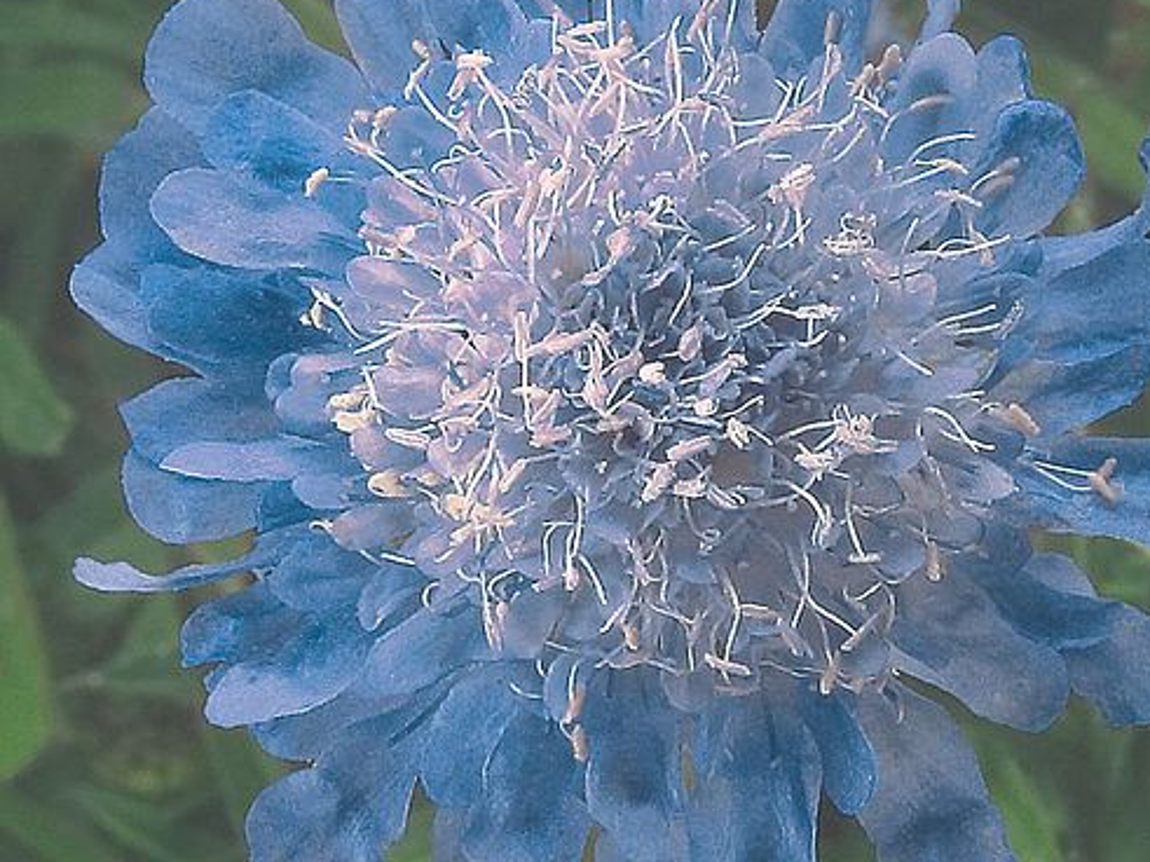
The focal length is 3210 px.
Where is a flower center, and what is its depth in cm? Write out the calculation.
Position in the image: (673, 347)
Opposite edges: (359, 118), (945, 558)
Span in pixels = sqrt((945 - 359)^2 + (558 - 118)^2) = 733 px
Actual span: about 3.7 cm
Depth = focal length * actual span / span in pixels = 3210 * 3.7 / 733 = 16.2 cm
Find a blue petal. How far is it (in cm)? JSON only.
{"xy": [755, 832], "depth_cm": 15.9}
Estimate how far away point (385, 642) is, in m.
0.159
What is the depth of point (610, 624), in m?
0.157
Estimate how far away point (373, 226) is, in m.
0.165
